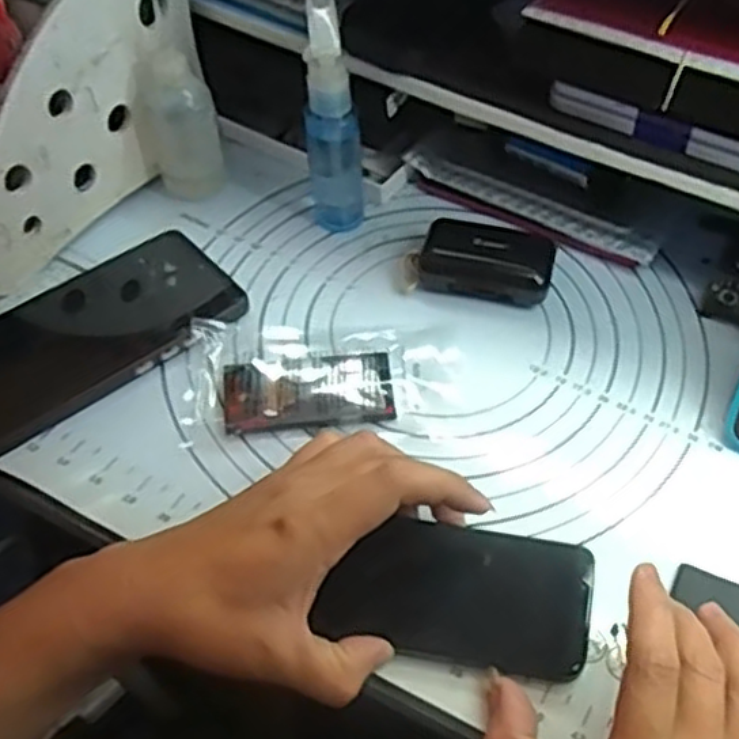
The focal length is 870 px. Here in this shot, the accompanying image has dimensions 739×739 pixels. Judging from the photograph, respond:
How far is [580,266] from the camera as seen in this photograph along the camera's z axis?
52.5 cm

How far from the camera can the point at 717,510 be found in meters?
0.418

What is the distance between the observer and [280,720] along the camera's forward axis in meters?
0.938

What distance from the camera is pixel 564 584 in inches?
15.36

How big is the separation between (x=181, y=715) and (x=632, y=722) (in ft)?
2.250

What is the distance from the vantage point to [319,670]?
1.160 feet

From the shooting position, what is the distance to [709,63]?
407 mm

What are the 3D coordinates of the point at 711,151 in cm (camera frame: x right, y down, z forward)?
(17.7, -11.0, 43.3)

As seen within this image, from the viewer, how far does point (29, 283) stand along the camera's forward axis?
53.1 cm

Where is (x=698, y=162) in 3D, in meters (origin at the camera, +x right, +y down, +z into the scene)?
(0.172, -0.106, 0.439)

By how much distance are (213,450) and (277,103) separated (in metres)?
0.259

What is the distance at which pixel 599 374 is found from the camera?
0.477 metres

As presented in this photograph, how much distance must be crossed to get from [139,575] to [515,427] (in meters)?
0.202

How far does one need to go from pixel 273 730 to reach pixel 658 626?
2.347 ft

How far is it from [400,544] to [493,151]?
0.272 metres

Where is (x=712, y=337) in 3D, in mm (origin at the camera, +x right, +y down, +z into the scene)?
(203, -18, 490)

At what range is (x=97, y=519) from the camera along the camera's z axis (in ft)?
1.421

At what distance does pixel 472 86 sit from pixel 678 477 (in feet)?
0.783
